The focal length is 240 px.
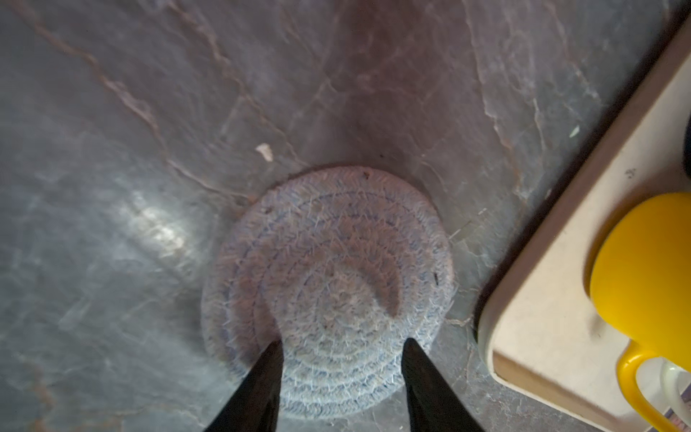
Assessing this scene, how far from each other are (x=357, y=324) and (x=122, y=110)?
0.338 feet

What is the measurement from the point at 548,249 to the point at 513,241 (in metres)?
0.015

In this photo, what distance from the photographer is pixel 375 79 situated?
0.277ft

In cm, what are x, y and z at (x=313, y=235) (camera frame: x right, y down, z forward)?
(-1.1, 0.7, 9.0)

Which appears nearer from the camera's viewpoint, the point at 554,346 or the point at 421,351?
the point at 421,351

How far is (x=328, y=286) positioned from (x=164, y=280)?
56 mm

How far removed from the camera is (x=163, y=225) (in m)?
0.078

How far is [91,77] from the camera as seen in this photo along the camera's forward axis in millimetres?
64

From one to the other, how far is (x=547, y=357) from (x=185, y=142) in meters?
0.229

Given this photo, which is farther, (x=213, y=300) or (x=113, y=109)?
(x=213, y=300)

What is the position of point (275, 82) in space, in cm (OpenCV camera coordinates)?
(-2.1, -3.8, 7.6)

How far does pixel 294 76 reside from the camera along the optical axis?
3.03 inches

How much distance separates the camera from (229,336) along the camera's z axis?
0.091 meters

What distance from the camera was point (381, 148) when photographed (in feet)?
0.302

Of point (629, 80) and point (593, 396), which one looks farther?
point (593, 396)

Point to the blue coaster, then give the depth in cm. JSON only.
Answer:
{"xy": [328, 262], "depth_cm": 9.3}

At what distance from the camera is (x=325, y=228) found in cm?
9.0

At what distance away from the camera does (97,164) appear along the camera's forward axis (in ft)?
0.226
